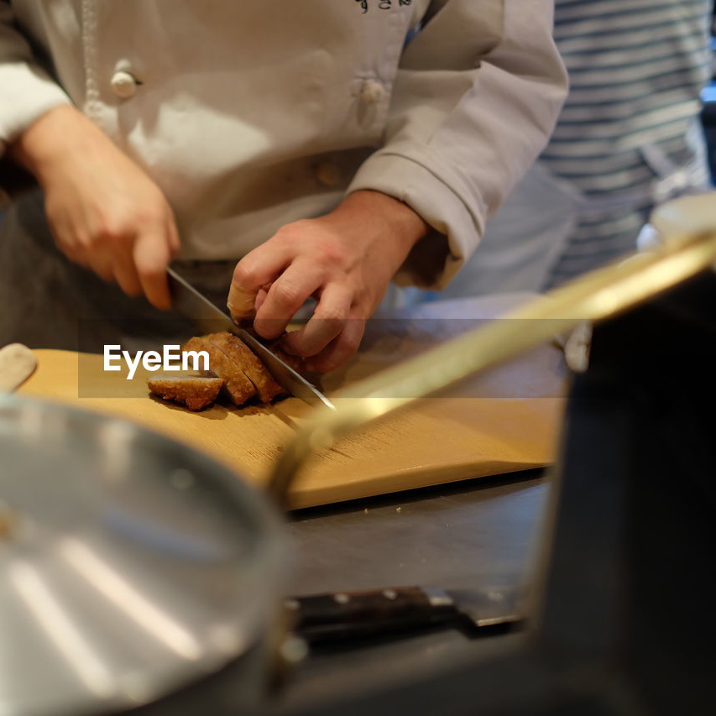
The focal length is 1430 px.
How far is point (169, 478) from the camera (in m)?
0.65
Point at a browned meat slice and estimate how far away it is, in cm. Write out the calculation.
Position in the image: (186, 389)
Edges: (146, 383), (219, 391)
Span in the image = sqrt((219 - 146)^2 + (391 - 383)^2) = 73 px
Physical span ≈ 6.0 cm
Distance = focal length * physical span / span in the image = 1430 * 6.0 / 73 = 117.5 cm
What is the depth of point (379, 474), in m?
1.02
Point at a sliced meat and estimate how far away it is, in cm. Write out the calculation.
Position in the image: (248, 366)
Edges: (218, 333), (277, 397)
Span in the image = sqrt((277 - 218)^2 + (397 - 333)^2) = 87 px
Physical span ≈ 7.2 cm
Distance = focal length * physical span / span in the image = 1430 * 7.2 / 87 = 118.3 cm
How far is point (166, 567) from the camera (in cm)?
62.7
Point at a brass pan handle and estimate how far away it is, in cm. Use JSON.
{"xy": [501, 343], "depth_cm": 66.0}
